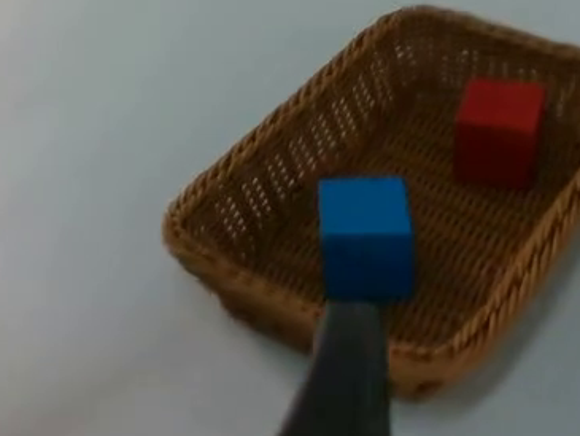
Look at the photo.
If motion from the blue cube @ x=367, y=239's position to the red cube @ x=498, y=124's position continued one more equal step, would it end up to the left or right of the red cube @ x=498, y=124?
Right
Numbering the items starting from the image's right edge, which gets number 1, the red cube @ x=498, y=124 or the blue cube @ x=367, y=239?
The red cube
